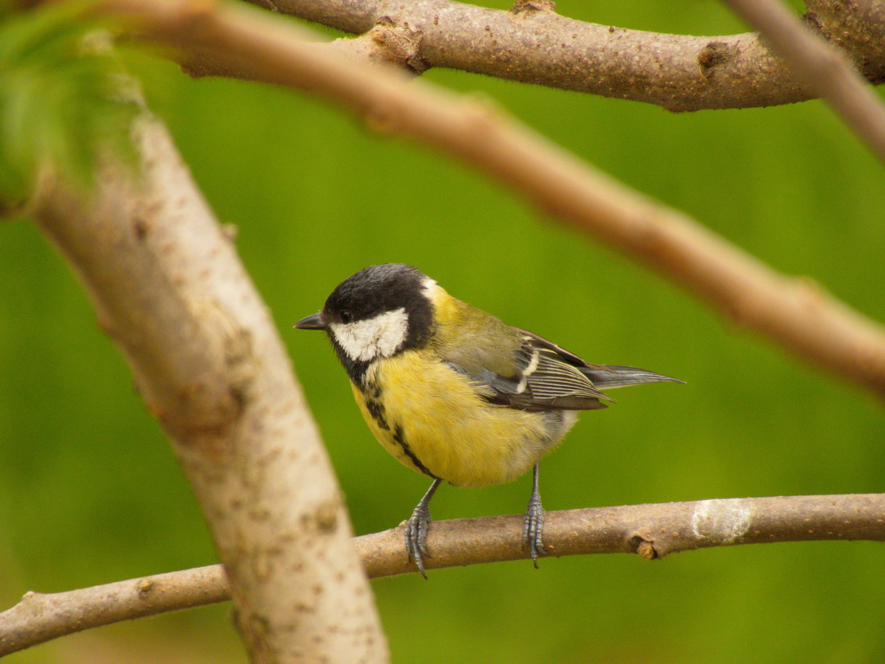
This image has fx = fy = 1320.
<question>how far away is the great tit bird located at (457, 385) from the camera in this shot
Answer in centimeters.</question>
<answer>39.9 cm</answer>
